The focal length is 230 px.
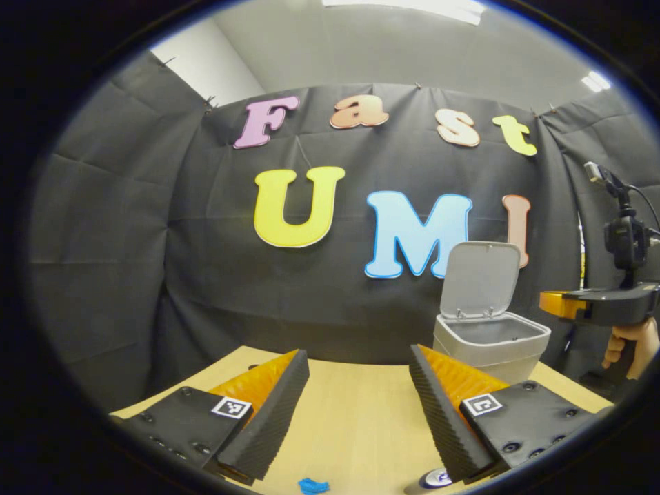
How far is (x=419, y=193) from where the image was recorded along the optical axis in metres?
0.704

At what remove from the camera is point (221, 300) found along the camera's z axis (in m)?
0.802

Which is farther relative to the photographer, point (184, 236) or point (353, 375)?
point (184, 236)

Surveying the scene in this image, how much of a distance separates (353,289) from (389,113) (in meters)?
0.795

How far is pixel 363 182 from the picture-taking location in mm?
731

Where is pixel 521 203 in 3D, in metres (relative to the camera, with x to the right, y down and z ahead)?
(0.759, -0.212, 0.620)

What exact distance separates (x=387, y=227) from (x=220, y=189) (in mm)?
689

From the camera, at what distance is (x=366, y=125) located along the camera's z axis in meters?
0.731

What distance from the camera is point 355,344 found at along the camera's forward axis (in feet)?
2.366

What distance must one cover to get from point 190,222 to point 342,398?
94.7 cm

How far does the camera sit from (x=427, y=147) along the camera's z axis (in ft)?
2.284

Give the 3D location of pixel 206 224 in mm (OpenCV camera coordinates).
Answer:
(-519, -111, 816)

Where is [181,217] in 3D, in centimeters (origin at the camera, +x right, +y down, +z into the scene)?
(-69.0, -15.9, 84.0)

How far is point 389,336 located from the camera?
2.303 feet

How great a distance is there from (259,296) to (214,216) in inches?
16.19

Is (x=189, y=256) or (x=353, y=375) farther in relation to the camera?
(x=189, y=256)

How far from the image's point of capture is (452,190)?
68.8 cm

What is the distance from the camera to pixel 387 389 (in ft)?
1.671

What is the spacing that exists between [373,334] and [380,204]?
51.6 centimetres

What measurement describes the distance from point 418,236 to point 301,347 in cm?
62.8
